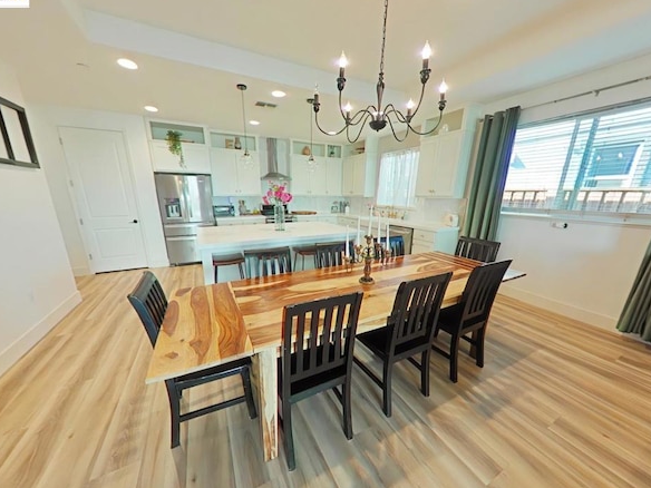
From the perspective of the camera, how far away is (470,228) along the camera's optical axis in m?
3.72

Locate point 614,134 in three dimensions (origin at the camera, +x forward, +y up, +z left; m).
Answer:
(2.64, 1.10, -2.91)

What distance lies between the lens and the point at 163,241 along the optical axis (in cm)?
453

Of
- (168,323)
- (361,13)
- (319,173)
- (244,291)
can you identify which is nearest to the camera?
(168,323)

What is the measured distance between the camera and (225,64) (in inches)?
99.0

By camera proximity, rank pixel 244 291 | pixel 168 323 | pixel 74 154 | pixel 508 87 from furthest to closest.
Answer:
pixel 74 154 > pixel 508 87 > pixel 244 291 > pixel 168 323

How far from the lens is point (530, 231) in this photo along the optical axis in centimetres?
327

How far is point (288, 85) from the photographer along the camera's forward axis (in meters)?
2.87

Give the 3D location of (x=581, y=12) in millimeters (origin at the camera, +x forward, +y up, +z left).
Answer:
(2104, 1833, -2026)

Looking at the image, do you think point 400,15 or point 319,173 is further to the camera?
point 319,173

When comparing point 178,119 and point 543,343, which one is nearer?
point 543,343

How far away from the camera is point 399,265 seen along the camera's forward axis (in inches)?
93.1

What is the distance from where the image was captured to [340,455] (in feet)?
4.43

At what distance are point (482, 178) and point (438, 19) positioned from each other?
2055 millimetres

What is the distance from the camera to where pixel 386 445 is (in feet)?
4.65

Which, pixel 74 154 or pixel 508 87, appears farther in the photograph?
pixel 74 154

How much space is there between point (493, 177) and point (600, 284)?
1.65 metres

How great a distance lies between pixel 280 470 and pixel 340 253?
1.75 meters

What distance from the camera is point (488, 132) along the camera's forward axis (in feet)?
11.4

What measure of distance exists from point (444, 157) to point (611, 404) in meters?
3.27

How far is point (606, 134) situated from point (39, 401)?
5521mm

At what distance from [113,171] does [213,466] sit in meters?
4.71

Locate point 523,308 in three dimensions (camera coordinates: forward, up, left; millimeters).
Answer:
(3190, -833, -2504)
